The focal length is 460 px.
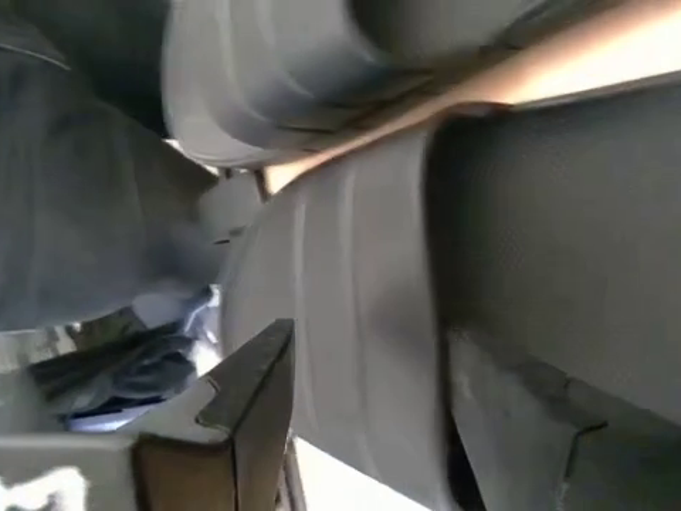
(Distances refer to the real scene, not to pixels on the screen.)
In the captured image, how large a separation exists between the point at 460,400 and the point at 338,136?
0.107 m

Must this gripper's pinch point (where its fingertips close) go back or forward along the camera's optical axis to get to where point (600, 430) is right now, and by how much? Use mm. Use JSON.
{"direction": "back", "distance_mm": 52}

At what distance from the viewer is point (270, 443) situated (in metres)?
0.077

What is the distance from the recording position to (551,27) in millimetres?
115

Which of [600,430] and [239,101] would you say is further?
[239,101]

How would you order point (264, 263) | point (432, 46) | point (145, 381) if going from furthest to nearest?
point (145, 381) → point (264, 263) → point (432, 46)

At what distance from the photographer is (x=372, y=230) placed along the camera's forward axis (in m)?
0.116

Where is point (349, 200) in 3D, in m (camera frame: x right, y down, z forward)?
(0.002, -0.015, 0.122)

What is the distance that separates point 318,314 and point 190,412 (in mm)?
77

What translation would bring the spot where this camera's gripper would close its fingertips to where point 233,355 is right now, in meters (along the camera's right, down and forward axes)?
(-0.025, -0.001, -0.029)

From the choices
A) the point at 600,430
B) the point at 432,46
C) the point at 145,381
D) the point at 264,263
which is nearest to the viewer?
the point at 600,430

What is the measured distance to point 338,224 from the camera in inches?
4.97

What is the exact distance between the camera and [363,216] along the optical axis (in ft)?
0.388

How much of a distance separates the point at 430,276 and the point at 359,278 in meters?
0.022

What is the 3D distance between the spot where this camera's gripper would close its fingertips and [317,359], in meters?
0.033

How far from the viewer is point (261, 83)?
135mm

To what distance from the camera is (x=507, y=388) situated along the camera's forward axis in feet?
0.245

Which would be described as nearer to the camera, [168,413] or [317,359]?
[168,413]

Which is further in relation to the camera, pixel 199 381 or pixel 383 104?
pixel 383 104

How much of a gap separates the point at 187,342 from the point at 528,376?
732 mm

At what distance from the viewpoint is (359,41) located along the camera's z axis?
0.105 m

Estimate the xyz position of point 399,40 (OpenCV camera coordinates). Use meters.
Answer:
(0.014, -0.053, 0.112)

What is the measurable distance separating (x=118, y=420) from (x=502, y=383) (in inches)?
29.55

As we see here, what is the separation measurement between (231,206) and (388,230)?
12.5 centimetres

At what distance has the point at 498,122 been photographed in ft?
0.384

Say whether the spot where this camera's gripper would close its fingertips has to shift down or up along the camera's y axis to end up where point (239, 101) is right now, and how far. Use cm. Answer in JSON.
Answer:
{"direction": "up", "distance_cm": 7.0}

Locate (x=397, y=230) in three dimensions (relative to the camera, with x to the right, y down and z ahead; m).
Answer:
(0.014, -0.006, 0.109)
